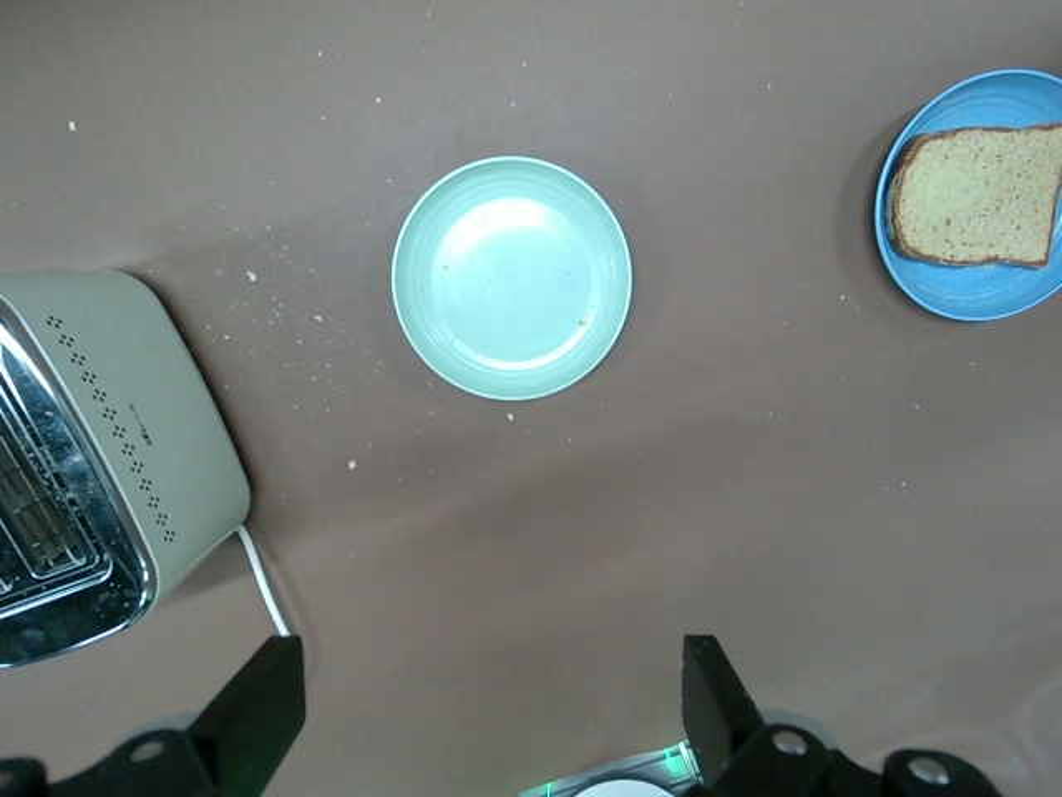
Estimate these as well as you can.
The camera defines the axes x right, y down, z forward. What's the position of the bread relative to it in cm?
(35.8, -17.7, 52.4)
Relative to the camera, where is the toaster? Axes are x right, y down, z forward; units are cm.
(-26.7, 5.0, 41.2)
